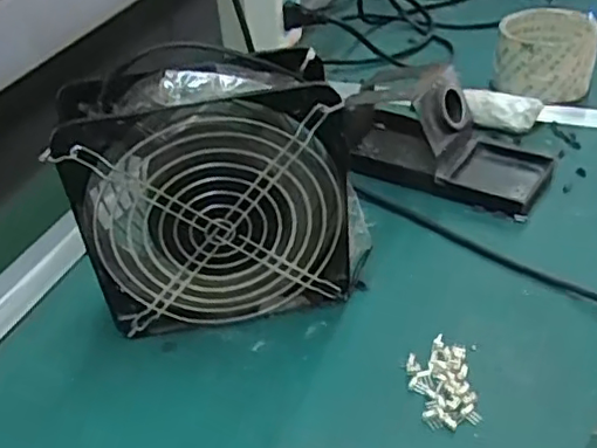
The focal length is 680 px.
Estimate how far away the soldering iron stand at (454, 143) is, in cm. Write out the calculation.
Opposite edges: (344, 102), (554, 164)
Actual span ≈ 16.7 cm
Span in the image = √((554 - 344)² + (164 - 102)²) = 219 px
Distance from the camera = focal length · actual span / span in the image = 680 · 16.7 / 219 = 51.9 cm
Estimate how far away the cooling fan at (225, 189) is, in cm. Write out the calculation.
Opposite edges: (40, 156), (348, 156)
Actual span ≈ 18.0 cm
Span in the image = 348 - 40 = 308 px
Distance from the camera = focal length · actual span / span in the image = 680 · 18.0 / 308 = 39.7 cm
